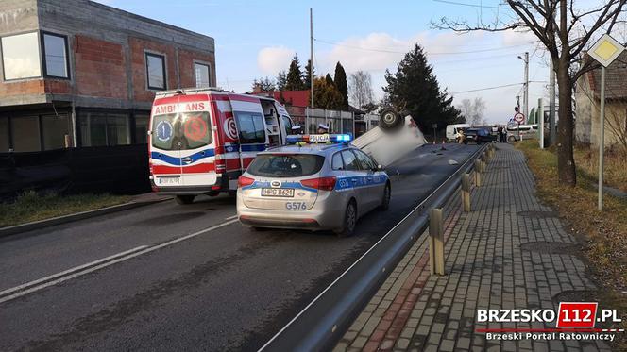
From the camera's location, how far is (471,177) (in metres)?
16.2

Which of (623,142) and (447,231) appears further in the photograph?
(623,142)

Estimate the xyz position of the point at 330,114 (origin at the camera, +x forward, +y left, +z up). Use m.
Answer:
(37.28, -1.28, 4.74)

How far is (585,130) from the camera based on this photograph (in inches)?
1204

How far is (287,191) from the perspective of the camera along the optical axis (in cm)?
752

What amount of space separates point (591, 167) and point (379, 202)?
12021 millimetres

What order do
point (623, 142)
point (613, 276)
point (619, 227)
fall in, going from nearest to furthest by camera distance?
point (613, 276) < point (619, 227) < point (623, 142)

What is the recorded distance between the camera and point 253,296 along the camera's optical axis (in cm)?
517

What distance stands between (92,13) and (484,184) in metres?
15.5

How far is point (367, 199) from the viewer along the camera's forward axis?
905cm

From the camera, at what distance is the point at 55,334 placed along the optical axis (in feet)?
14.1

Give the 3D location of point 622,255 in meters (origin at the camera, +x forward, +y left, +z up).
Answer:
(5.96, -3.82, -0.98)

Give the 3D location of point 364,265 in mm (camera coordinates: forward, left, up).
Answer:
(6125, -641, -1138)

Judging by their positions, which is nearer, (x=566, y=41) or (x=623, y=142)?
(x=566, y=41)

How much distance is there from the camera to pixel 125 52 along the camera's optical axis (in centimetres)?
1991

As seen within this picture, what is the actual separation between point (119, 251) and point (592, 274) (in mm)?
6338

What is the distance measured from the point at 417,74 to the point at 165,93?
60782 millimetres

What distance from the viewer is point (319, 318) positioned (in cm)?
438

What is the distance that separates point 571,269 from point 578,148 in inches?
978

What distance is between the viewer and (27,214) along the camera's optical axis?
413 inches

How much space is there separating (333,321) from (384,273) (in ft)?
5.17

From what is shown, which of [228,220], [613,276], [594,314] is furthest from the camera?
[228,220]
